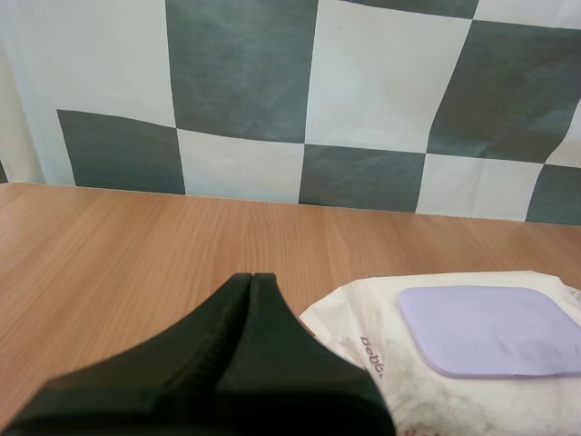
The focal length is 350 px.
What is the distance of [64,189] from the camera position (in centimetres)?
46.5

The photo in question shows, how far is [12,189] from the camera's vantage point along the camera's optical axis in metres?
0.454

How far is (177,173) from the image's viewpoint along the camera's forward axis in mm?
450

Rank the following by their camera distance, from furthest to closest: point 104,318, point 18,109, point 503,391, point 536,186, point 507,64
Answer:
point 536,186, point 18,109, point 507,64, point 104,318, point 503,391

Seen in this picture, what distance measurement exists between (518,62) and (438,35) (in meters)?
0.093

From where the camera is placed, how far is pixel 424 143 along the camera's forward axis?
1.413 feet

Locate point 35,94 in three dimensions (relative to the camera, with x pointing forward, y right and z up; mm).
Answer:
(408, -305, 144)

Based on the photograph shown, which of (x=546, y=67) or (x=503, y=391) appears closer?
(x=503, y=391)

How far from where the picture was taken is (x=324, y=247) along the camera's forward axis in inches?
15.64

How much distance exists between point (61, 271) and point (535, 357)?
38.0 cm

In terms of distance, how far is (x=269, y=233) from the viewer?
16.31 inches

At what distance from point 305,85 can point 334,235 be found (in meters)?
0.175

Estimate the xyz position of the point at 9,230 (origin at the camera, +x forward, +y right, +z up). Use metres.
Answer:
(0.381, -0.313, -0.014)

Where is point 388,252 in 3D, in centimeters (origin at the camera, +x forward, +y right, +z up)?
(39.8, 10.4, -3.9)

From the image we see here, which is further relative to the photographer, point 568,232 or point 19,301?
point 568,232

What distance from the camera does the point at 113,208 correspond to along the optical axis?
0.438 m

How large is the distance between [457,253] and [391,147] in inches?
5.81

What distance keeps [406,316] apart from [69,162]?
0.456 m

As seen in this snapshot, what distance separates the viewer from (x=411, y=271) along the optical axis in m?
0.370

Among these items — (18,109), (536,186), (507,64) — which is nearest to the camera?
(507,64)

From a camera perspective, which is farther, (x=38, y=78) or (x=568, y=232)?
(x=568, y=232)

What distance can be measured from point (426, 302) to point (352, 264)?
0.505 ft

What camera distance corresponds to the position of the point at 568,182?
45.1 centimetres
